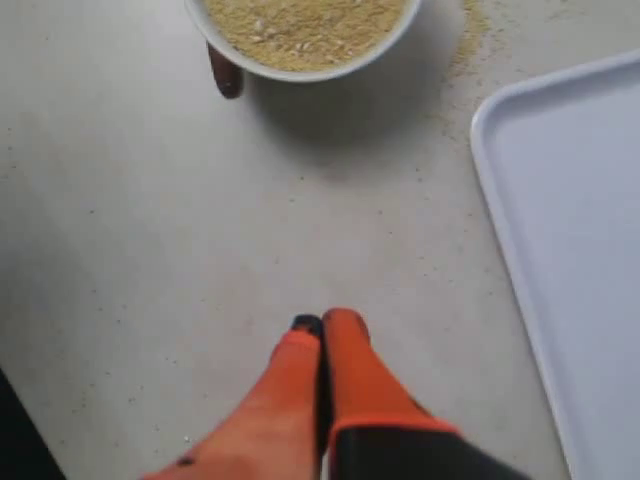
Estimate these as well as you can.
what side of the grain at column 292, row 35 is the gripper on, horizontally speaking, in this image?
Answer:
right
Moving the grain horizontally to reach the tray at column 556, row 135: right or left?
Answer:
right
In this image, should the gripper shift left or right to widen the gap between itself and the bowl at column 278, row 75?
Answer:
right
